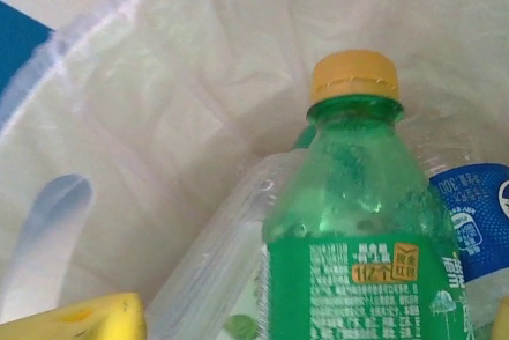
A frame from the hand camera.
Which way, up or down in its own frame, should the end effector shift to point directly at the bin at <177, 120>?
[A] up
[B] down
B
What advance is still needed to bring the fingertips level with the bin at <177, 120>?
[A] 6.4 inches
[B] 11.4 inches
A
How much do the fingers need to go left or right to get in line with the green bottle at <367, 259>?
right: 0.5 inches
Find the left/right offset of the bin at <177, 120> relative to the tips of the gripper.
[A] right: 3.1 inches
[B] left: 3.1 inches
B
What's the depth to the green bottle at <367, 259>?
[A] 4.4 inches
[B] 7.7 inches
A
